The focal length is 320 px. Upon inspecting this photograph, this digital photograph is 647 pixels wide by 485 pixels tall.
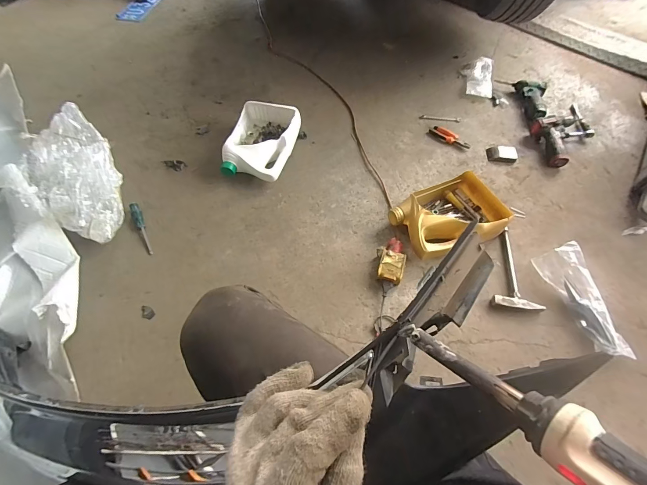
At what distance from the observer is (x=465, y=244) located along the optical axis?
25.3cm

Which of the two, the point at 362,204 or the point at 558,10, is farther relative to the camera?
the point at 558,10

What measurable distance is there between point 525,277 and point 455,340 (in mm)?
290

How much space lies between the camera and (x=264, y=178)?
1013 millimetres

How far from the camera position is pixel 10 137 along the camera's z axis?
1.137 metres

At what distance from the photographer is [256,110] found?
3.766 ft

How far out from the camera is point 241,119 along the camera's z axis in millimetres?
1142

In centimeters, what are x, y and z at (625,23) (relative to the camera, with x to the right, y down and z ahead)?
(154.9, -112.3, 161.7)

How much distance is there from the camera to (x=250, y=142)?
114.1 cm

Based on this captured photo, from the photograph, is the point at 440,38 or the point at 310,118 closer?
the point at 310,118

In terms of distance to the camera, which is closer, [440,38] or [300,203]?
[300,203]

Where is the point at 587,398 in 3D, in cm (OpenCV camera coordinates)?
(59.7, 35.4, 71.4)

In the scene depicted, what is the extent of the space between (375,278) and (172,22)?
1.733m

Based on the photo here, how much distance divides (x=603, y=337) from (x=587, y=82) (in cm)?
119.9

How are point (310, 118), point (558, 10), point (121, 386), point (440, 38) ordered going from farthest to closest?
point (558, 10) → point (440, 38) → point (310, 118) → point (121, 386)

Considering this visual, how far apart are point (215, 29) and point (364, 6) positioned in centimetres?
78.0

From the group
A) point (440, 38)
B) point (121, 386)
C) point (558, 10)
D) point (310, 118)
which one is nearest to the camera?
point (121, 386)

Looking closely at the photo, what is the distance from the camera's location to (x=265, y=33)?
1.571 m

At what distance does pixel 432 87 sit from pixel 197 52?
1089 mm

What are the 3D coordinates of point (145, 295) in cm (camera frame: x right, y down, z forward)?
(-47.2, 14.1, 83.6)

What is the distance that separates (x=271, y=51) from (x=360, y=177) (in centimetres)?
87.7

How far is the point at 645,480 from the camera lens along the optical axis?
0.121m

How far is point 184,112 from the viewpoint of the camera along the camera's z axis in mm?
1241
